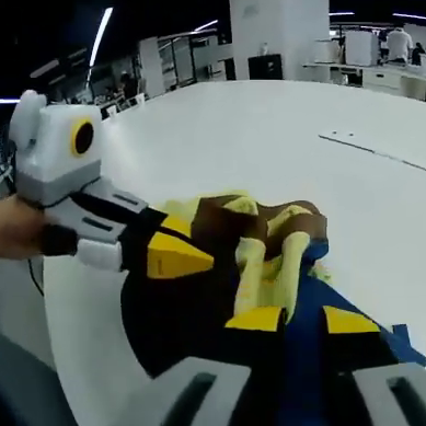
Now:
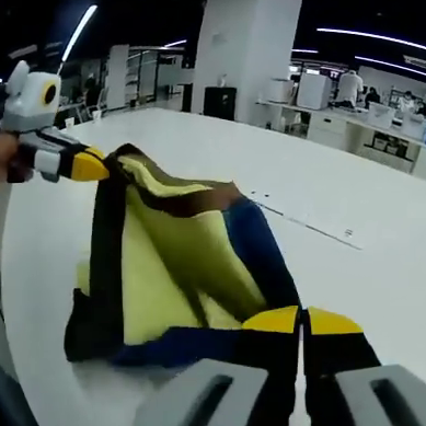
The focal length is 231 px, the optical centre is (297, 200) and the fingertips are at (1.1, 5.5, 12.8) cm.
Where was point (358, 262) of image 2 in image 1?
out of view
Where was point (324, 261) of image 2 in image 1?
out of view
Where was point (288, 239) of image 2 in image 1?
[385, 175]
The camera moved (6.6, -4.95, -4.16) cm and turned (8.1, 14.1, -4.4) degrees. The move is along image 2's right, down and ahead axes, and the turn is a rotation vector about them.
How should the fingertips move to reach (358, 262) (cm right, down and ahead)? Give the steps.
In image 1: out of view, so can't triangulate
Depth by eye ≈ 36.6 cm
Right of the camera ≈ 10.2 cm
Down from the camera ≈ 10.2 cm
From the fingertips = (right, down, depth) - fingertips = (10.2, 10.2, 36.6) - (1.1, 5.5, 12.8) = (9.1, 4.7, 23.8) cm
Between the fingers? no
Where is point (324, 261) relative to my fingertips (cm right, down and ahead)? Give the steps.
In image 1: out of view, so can't triangulate
Depth by eye ≈ 35.7 cm
Right of the camera ≈ 4.3 cm
Down from the camera ≈ 9.6 cm
From the fingertips = (right, down, depth) - fingertips = (4.3, 9.6, 35.7) - (1.1, 5.5, 12.8) = (3.2, 4.1, 22.9) cm
Between the fingers? no
